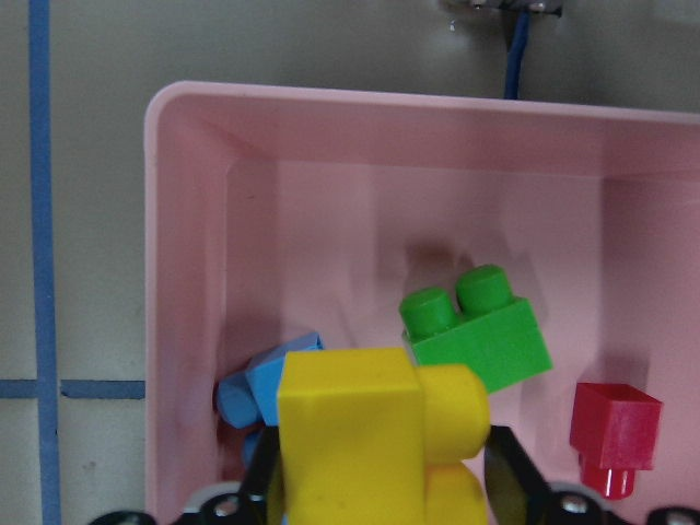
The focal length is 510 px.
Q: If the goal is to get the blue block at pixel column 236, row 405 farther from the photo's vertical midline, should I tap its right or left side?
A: right
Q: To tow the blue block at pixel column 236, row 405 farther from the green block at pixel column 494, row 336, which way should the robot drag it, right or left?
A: left
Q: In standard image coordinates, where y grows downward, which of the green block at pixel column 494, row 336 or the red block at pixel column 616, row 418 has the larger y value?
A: the red block
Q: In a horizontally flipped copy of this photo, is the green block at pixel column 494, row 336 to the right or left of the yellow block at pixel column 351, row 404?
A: left
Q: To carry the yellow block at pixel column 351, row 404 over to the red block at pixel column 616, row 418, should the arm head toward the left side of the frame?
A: no
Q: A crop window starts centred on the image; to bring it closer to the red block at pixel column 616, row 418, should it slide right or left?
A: right
